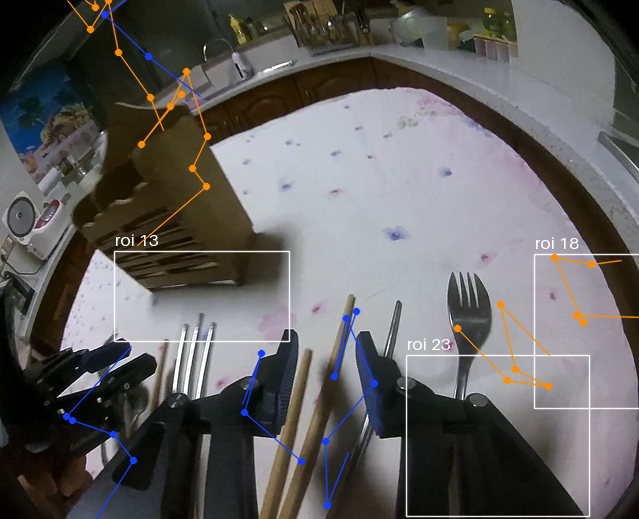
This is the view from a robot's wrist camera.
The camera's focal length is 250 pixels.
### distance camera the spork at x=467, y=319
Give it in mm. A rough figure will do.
130

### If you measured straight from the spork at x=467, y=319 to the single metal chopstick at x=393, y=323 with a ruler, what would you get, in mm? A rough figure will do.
47

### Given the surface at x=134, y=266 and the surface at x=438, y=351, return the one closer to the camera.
surface at x=438, y=351

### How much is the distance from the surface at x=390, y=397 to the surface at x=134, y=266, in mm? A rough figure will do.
247

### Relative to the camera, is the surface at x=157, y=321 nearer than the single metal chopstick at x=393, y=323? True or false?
False

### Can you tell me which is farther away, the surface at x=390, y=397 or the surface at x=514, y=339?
surface at x=514, y=339

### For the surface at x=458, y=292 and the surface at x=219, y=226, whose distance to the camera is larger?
surface at x=219, y=226

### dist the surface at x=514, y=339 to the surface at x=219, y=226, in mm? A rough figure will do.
220

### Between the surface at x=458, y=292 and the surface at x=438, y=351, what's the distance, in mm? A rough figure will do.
42

